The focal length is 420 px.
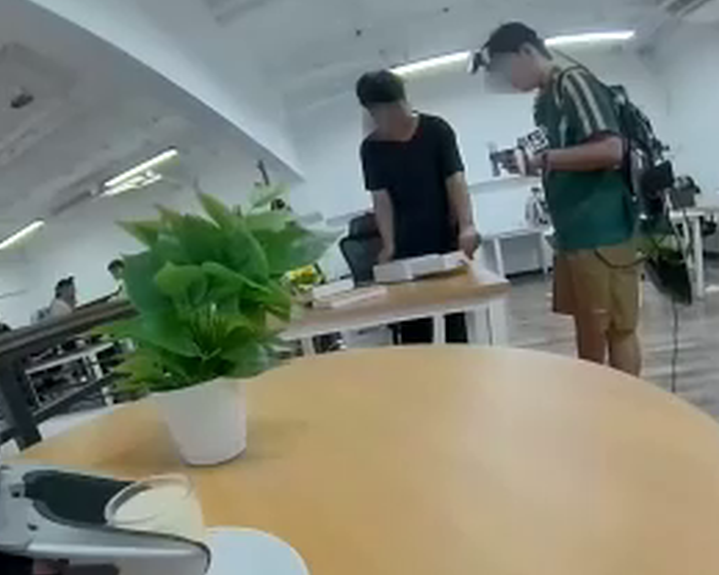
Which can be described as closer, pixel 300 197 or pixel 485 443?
pixel 485 443

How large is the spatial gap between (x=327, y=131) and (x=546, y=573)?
20.442 ft

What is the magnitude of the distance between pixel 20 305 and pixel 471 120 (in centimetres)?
656.7

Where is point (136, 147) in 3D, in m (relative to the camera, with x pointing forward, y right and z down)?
(5.098, -2.705, -1.982)

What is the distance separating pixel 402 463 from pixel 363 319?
1.083 m

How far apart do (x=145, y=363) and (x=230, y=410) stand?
0.354 feet

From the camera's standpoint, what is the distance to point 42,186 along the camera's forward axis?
15.347ft

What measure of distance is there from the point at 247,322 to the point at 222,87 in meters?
3.477

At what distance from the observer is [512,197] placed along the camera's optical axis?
5918mm

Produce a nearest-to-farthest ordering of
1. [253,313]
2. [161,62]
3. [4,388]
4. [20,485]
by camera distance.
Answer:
1. [20,485]
2. [253,313]
3. [4,388]
4. [161,62]

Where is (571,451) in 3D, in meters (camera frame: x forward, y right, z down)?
(0.351, 0.188, 0.126)

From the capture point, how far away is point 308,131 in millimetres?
5994

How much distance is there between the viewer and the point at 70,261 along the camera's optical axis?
504.8 cm

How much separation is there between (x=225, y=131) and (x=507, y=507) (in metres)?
3.485

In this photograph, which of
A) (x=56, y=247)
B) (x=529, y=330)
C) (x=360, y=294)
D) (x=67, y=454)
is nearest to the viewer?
(x=67, y=454)

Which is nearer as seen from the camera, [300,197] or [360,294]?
[360,294]

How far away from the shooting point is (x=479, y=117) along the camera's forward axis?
589.2 centimetres

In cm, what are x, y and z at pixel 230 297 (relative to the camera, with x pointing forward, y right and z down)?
(34.9, -10.6, 0.5)

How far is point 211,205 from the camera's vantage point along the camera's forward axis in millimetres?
386

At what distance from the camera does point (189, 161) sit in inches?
218.32

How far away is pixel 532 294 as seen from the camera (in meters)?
5.030

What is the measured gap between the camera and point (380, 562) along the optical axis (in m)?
0.239

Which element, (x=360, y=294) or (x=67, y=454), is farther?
(x=360, y=294)
